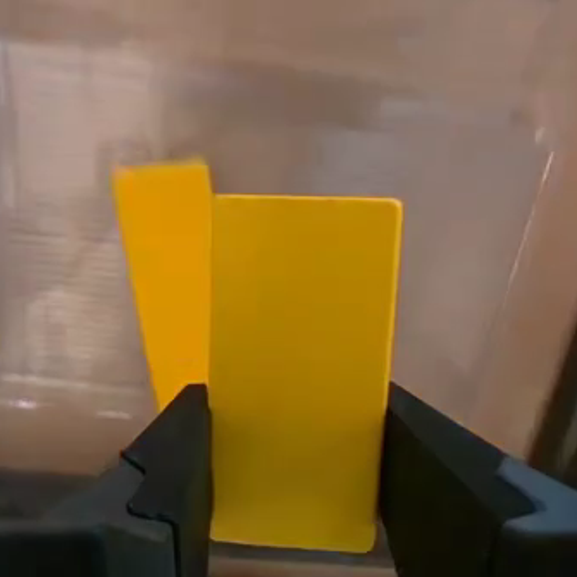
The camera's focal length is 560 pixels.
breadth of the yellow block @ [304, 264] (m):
0.028
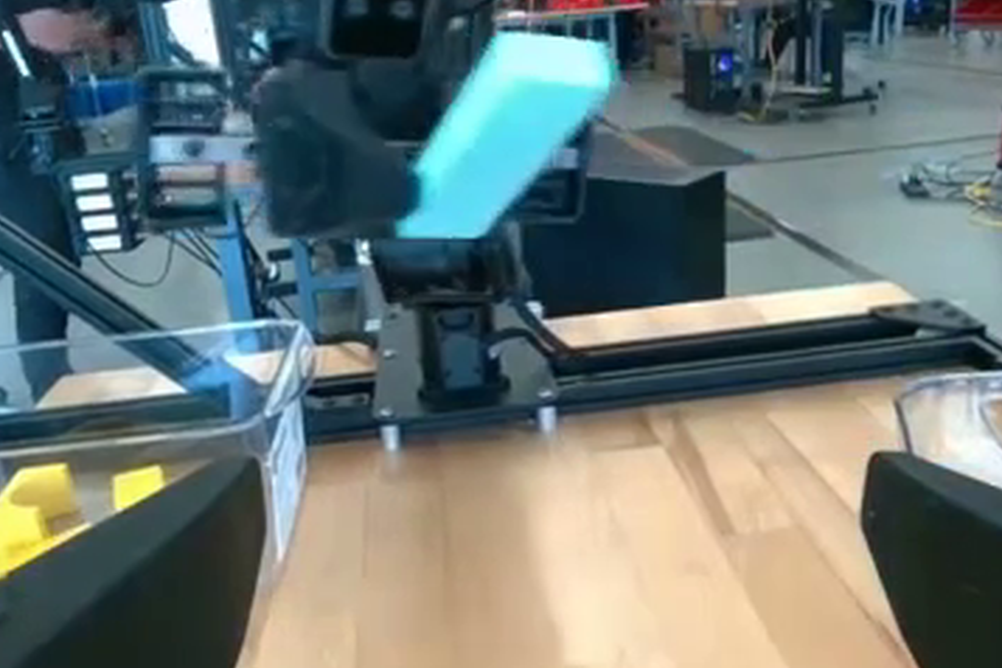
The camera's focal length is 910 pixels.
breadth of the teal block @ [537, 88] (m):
0.036
